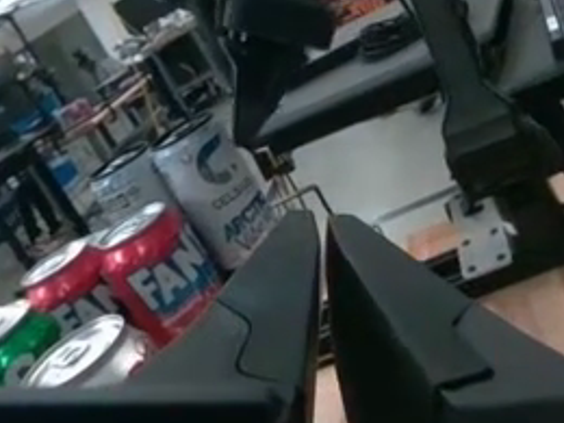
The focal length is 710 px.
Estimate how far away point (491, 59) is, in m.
0.99
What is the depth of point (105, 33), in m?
5.06
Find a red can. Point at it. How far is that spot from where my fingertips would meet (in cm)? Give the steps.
Where the fingertips would meet: pixel (323, 242), depth: about 11.0 cm
Red can: pixel (157, 265), depth: about 46.1 cm
Forward = object depth - fingertip depth = 46.1 - 11.0 = 35.1 cm
Right of the fingertips: about -7.6 cm
Down from the fingertips: about 7.7 cm
Straight-line distance = sqrt(forward^2 + right^2 + down^2) = sqrt(35.1^2 + (-7.6)^2 + 7.7^2) = 36.7 cm
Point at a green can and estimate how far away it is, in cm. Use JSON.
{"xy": [14, 337], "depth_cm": 41.7}
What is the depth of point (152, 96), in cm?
503.7
